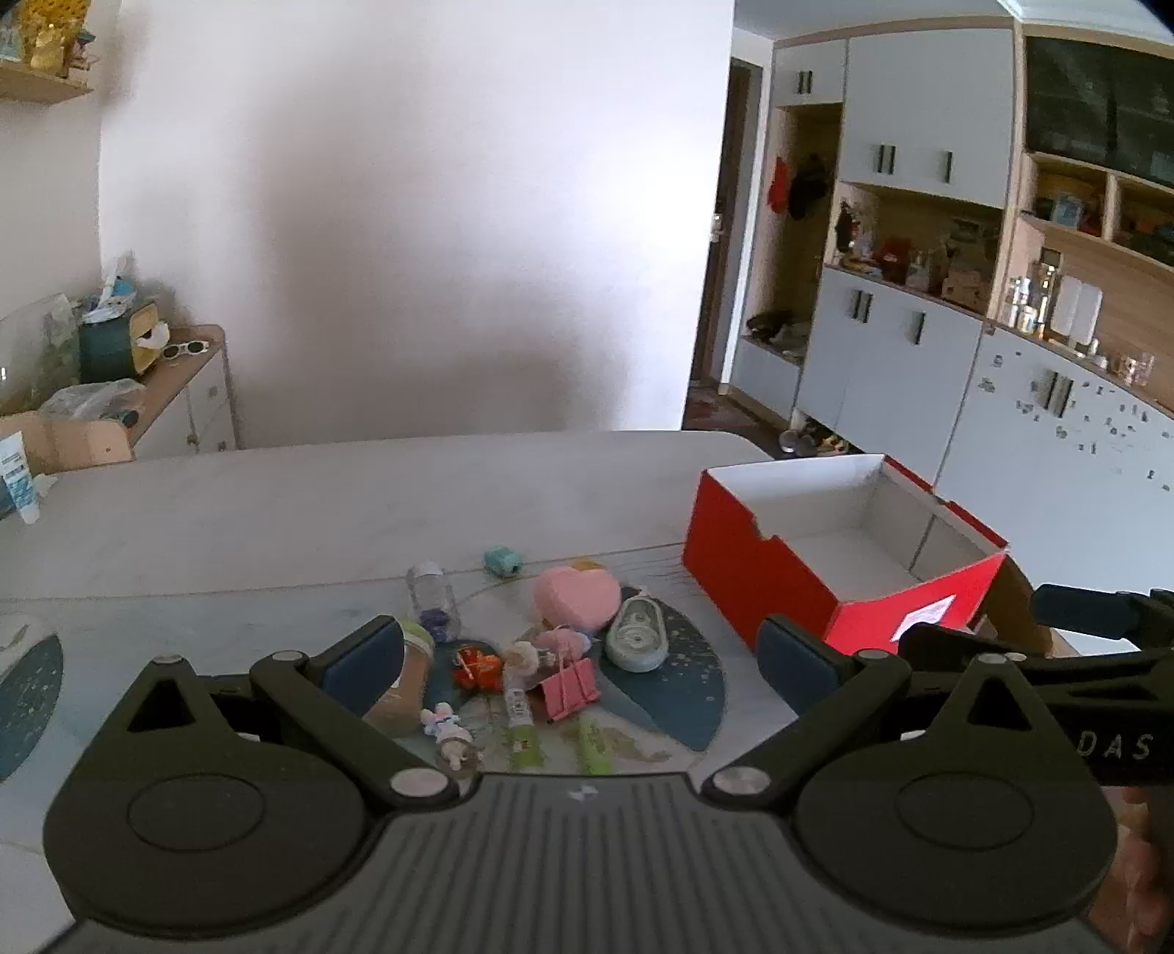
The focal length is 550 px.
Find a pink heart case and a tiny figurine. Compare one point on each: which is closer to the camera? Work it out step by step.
Pink heart case: at (577, 596), depth ≈ 45.6 cm
Tiny figurine: at (450, 726), depth ≈ 34.8 cm
Compare the depths: 34.8 < 45.6
Closer to the camera: tiny figurine
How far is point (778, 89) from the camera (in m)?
2.43
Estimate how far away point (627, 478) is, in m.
0.72
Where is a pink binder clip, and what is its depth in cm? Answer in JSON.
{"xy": [567, 688], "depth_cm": 39.1}
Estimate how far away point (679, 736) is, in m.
0.38
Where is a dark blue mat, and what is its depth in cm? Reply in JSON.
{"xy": [682, 704], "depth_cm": 40.9}
